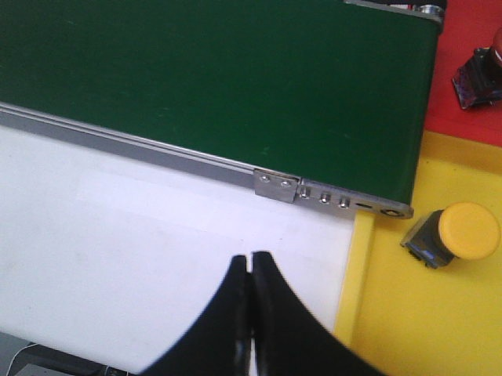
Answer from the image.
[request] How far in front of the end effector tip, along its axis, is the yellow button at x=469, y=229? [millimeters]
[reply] 127 mm along the approach axis.
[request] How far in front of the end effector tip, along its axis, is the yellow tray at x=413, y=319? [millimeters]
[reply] 150 mm along the approach axis.
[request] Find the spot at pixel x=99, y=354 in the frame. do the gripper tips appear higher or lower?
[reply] In the frame, the gripper tips appear higher than the spot at pixel x=99, y=354.
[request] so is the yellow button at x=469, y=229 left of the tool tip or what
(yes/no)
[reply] No.
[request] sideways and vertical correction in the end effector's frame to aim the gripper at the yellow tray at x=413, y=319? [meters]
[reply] To center the yellow tray at x=413, y=319 on the tool axis, the gripper moves 0.125 m to the right and 0.139 m down.
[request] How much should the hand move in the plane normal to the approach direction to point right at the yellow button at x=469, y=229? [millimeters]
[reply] You'd move 139 mm to the right and 48 mm down.
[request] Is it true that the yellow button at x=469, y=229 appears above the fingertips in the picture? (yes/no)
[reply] Yes.
